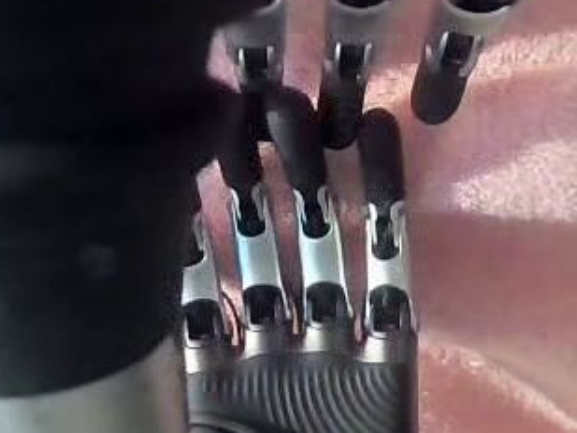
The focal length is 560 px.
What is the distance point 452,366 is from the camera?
8.74 inches

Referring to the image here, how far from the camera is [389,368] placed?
156mm

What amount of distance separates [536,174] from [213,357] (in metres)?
0.127

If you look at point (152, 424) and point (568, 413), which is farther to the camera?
point (568, 413)

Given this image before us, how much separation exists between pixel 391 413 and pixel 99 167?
125 millimetres

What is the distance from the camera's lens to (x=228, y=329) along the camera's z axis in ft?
0.569

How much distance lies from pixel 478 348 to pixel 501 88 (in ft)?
0.316

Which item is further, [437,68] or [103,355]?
[437,68]

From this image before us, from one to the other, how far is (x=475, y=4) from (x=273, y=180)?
79mm

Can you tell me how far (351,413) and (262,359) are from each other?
0.029m

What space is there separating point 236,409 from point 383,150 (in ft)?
0.286

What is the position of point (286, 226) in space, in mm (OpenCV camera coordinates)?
(-1, 3, 179)

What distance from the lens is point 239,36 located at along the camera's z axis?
0.489ft

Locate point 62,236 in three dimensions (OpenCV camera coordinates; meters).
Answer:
(-0.021, 0.002, 0.052)

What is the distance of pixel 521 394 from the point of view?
0.224m

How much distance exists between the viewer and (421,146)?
7.79 inches

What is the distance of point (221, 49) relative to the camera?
0.593 ft

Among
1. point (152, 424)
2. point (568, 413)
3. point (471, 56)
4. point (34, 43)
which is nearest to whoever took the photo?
point (34, 43)

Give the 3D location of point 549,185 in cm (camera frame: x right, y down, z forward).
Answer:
(9.1, -1.1, 20.0)

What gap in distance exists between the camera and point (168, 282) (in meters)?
0.064

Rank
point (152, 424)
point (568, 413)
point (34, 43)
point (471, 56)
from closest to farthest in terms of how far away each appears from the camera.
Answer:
point (34, 43) → point (152, 424) → point (471, 56) → point (568, 413)

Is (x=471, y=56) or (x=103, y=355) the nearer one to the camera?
(x=103, y=355)

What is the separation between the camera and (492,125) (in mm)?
194
